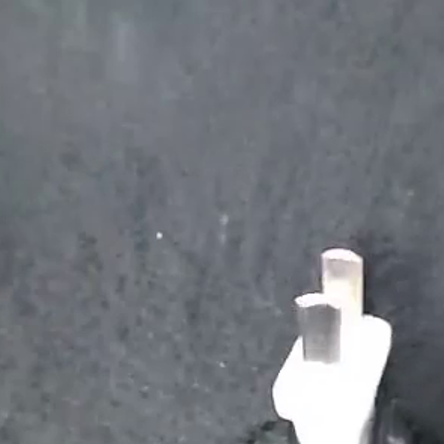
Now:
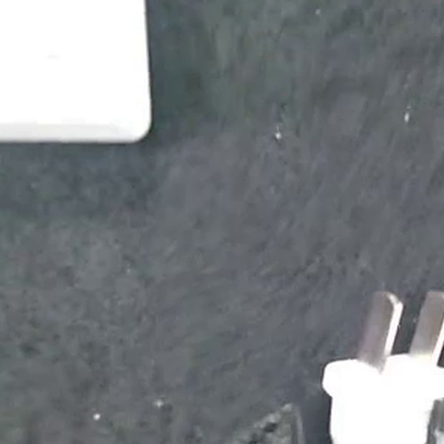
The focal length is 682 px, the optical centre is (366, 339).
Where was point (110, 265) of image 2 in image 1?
[143, 48]
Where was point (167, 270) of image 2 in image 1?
[213, 49]
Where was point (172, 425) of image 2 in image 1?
[244, 244]
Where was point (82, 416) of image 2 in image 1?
[144, 235]
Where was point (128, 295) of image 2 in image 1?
[171, 87]
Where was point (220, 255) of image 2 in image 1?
[276, 23]
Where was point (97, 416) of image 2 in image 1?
[160, 235]
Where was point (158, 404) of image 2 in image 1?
[225, 220]
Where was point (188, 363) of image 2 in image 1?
[253, 171]
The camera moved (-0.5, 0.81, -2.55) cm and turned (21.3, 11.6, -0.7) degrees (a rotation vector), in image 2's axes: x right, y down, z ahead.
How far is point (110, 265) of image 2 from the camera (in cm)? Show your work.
Match in image 1: (143, 48)
Lens distortion: small
With the camera's turn undone = (143, 48) rotated by (-21.3, -11.6, 0.7) degrees = (6, 302)
Parallax in x = 6 − 110 = -104 px
Pixels from centre = 6 − 366 = -360 px
Depth = (focal length × move right − pixels from centre × move ahead) / parallax = (682 × (-0.5) − (-360) × (-2.55)) / (-104) = (-341 − 918) / (-104) = -1259 / (-104) = 12.1 cm
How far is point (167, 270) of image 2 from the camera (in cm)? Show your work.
Match in image 1: (213, 49)
Lens distortion: small
With the camera's turn undone = (213, 49) rotated by (-21.3, -11.6, 0.7) degrees = (80, 307)
Parallax in x = 80 − 167 = -87 px
Pixels from centre = 80 − 366 = -286 px
Depth = (focal length × move right − pixels from centre × move ahead) / parallax = (682 × (-0.5) − (-286) × (-2.55)) / (-87) = (-341 − 729.3) / (-87) = -1070.3 / (-87) = 12.3 cm
